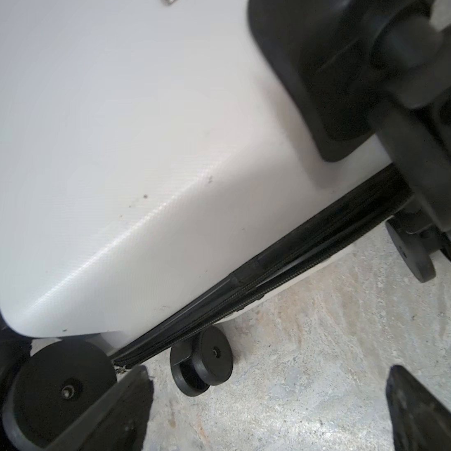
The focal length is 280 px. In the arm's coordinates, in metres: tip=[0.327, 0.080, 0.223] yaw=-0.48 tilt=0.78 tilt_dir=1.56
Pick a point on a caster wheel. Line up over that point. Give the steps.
Caster wheel: at (200, 356)
Spot straight below the gripper: (342, 318)
Gap right in the picture: about -0.134 m
Gap up in the picture: about -0.033 m
Picture right, in the arm's axes = (cos(yaw), sin(yaw)) = (cos(-0.48), sin(-0.48)) = (0.887, -0.462)
Picture up, in the arm's axes = (-sin(yaw), cos(yaw)) = (0.462, 0.887)
Move = gap right * picture right + gap up * picture up = -0.134 * (0.887, -0.462) + (-0.033) * (0.462, 0.887) = (-0.134, 0.033) m
Target = tip + move = (0.327, 0.080) + (-0.134, 0.033) = (0.193, 0.113) m
Length of the move = sqrt((-0.134)^2 + 0.033^2) = 0.138 m
Lined up to begin with (within 0.02 m)? 0.138 >= 0.02, so no
